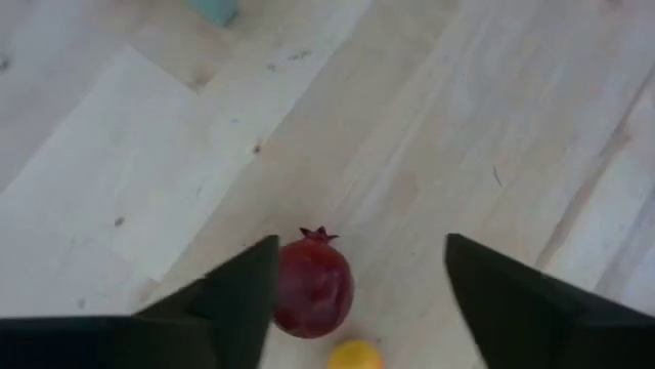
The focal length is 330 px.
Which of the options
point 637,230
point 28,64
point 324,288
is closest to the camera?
point 324,288

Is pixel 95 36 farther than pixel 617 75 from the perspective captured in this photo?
No

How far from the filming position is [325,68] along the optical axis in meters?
0.20

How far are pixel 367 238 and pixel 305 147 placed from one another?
0.217 feet

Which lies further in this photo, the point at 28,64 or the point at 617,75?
the point at 617,75

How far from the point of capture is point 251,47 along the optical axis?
0.638 ft

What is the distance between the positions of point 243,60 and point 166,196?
89 millimetres

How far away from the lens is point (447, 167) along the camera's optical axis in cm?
21.2

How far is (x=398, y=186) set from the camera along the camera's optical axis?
20.6cm

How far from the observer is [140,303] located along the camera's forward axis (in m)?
0.18

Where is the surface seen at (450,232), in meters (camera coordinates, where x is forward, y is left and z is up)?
(0.210, -0.077, -0.028)

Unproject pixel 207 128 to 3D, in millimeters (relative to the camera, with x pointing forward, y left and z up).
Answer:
(188, 70, 34)

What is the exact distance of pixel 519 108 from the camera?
0.731 feet

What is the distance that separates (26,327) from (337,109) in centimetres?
18.1

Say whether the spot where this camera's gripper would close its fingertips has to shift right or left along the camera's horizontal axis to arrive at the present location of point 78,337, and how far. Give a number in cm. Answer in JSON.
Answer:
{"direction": "left", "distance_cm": 3.8}

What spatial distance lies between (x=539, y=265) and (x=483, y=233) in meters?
0.05

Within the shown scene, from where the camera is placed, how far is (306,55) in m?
0.20

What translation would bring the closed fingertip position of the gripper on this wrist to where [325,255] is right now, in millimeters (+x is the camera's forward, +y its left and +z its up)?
(53, 12, -14)

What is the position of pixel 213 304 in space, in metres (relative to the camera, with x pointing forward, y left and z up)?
(0.063, 0.022, -0.022)

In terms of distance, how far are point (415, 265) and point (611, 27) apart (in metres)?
0.23

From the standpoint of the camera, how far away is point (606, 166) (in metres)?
0.23

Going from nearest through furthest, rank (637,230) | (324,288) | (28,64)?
(324,288) → (28,64) → (637,230)

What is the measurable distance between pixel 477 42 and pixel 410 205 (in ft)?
0.39

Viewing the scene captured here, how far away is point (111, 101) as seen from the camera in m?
0.18

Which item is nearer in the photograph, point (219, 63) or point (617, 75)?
point (219, 63)

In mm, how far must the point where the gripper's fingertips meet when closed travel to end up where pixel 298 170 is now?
95

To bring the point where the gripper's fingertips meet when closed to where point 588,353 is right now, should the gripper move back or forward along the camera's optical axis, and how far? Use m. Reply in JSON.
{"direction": "back", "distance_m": 0.056}
